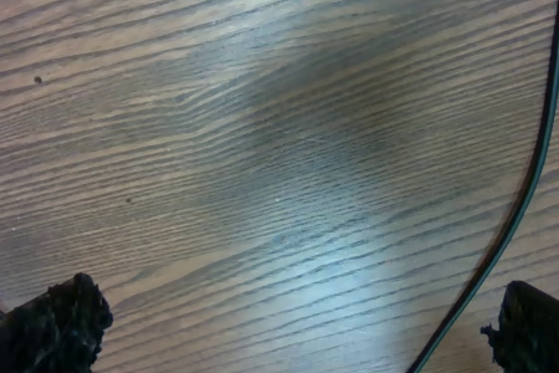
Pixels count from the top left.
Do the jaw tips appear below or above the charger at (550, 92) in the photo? below
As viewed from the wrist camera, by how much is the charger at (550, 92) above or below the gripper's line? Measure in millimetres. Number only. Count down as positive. -16
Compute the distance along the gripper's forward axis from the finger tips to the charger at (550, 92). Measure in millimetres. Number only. 121
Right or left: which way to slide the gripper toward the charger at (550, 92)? right
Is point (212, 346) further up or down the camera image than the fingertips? down
